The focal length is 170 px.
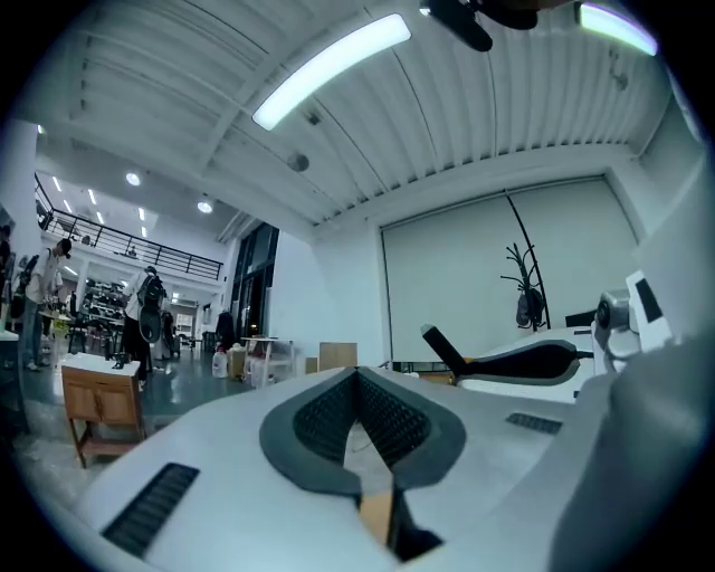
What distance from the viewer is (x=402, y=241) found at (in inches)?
88.71

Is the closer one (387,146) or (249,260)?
(387,146)

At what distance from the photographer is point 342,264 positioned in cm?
246.4

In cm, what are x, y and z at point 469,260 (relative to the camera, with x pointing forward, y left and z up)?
(172.8, -130.4, 28.1)

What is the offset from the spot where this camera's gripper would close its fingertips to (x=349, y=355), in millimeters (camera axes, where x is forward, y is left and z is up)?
(1951, 99, -846)

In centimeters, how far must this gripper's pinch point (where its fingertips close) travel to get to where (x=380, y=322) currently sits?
189.9

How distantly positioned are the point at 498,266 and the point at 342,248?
6.776 ft

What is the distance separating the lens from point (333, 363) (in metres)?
2.14

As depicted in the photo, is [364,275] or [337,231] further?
[337,231]

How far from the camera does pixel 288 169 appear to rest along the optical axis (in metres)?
1.69

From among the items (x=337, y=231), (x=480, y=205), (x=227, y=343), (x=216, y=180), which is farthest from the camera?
(x=227, y=343)

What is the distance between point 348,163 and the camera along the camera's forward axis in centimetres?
170.7

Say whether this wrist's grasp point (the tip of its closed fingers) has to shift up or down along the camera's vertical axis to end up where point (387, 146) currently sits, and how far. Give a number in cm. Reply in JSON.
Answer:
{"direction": "up", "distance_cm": 153.9}

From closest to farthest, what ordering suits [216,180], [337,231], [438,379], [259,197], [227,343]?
[438,379]
[216,180]
[259,197]
[337,231]
[227,343]

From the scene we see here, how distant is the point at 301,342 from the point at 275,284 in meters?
1.47

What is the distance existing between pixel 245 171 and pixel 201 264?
4884mm

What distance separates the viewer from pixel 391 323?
2.08m

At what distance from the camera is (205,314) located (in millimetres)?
5395

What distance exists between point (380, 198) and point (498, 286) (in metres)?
1.86

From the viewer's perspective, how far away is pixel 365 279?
2185mm

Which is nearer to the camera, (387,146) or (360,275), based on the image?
(387,146)

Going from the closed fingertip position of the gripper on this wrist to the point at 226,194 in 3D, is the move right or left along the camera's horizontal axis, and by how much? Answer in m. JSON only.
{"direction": "left", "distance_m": 1.587}

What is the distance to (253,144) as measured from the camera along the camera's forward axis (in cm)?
129.6

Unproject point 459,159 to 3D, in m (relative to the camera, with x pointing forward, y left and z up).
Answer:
(1.556, -1.230, 1.503)

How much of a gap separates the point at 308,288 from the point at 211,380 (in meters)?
2.30

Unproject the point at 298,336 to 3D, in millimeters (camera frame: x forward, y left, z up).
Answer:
(2633, 939, -846)

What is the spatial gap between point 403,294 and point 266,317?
3402mm
